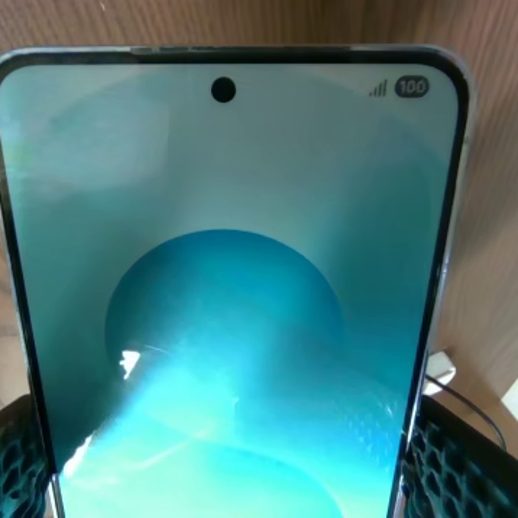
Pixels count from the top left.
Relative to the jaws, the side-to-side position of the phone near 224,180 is 2 millimeters right.
